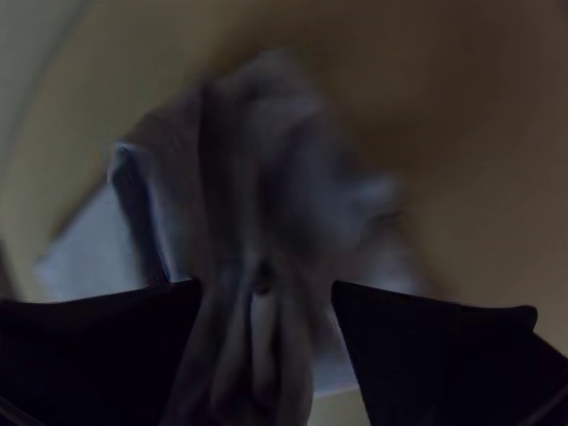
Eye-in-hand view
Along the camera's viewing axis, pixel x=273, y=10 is 15 cm out.
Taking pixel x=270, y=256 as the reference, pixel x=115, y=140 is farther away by 5 cm.
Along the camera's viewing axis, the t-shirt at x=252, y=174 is 14 cm out.
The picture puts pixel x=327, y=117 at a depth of 14 cm.
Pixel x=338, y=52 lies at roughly 14 cm from the camera.
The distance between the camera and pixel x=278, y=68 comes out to 14 cm.
